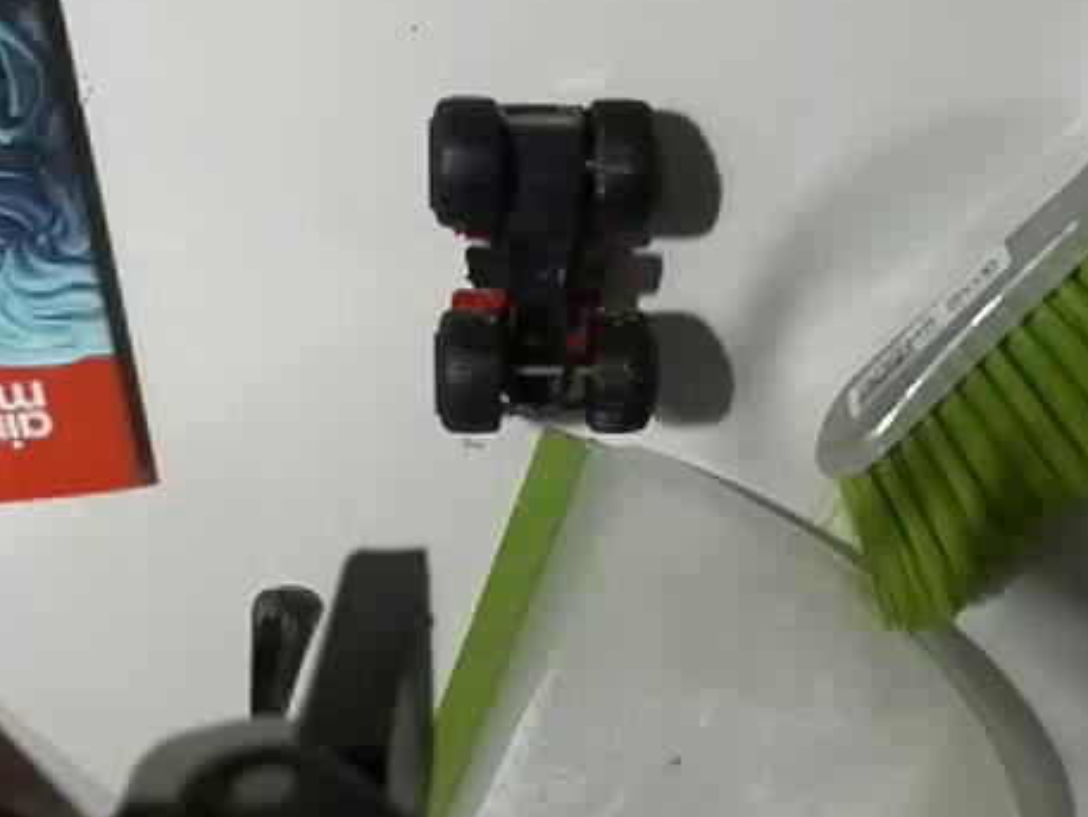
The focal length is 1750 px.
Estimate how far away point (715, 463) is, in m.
0.498
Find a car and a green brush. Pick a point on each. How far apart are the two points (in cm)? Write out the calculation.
Car: at (544, 265), depth ≈ 42.5 cm
Green brush: at (1067, 394), depth ≈ 45.4 cm
Difference across the image ≈ 13.9 cm
Depth difference = 45.4 - 42.5 = 2.9 cm
Total distance = √(difference across the image² + depth difference²) = √(13.9² + 2.9²) = 14.2 cm
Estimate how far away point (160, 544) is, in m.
0.506
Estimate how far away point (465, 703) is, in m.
0.537
